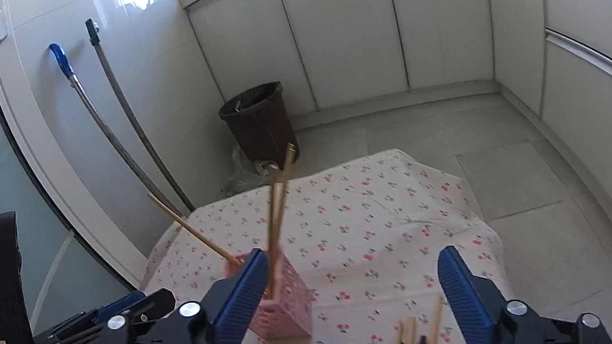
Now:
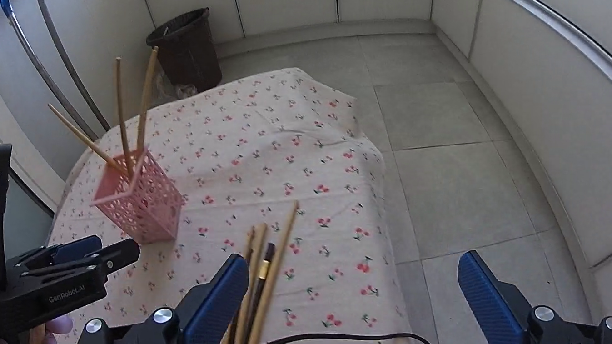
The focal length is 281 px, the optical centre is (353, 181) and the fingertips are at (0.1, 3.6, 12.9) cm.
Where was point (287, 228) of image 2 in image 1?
[436, 319]
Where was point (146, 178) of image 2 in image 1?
[285, 282]
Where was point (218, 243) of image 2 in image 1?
[363, 339]
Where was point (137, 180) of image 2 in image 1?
[280, 287]
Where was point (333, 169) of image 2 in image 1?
[468, 258]
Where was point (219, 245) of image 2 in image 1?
[365, 340]
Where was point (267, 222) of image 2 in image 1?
[414, 315]
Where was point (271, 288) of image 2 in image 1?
out of view
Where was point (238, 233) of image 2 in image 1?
[385, 328]
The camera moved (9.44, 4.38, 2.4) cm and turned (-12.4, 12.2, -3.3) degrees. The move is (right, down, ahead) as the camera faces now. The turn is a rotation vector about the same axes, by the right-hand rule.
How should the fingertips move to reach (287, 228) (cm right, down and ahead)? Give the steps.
Match in image 1: (436, 319)
Lens distortion: too large to triangulate
Depth by eye ≈ 29.9 cm
Right of the camera ≈ -7.3 cm
Down from the camera ≈ 5.2 cm
Offset = (right, down, depth) − fingertips = (-7.3, 5.2, 29.9) − (0.1, 3.6, 12.9) = (-7.4, 1.6, 17.0) cm
Between the fingers? no
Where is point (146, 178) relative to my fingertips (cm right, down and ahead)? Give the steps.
Match in image 1: (285, 282)
Lens distortion: too large to triangulate
Depth by eye ≈ 25.2 cm
Right of the camera ≈ -23.2 cm
Down from the camera ≈ -0.3 cm
Offset = (right, down, depth) − fingertips = (-23.2, -0.3, 25.2) − (0.1, 3.6, 12.9) = (-23.3, -3.9, 12.3) cm
Between the fingers? no
